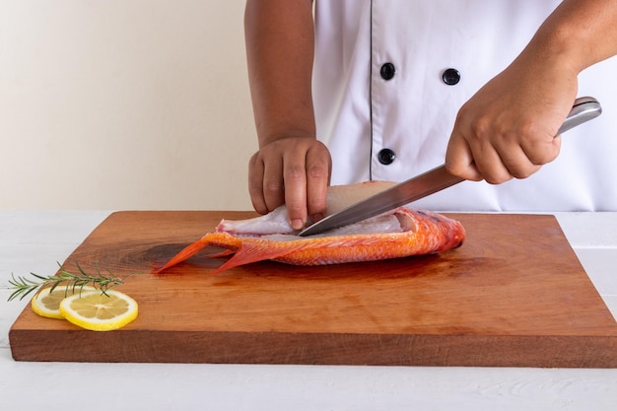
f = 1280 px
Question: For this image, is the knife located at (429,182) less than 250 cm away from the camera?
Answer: Yes

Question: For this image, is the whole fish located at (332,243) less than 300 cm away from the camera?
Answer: Yes

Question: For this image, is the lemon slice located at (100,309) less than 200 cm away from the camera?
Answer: Yes

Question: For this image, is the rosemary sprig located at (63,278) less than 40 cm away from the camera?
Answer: No

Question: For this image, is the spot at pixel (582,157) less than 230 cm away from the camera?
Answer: Yes

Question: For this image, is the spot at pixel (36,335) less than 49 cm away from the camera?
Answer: No

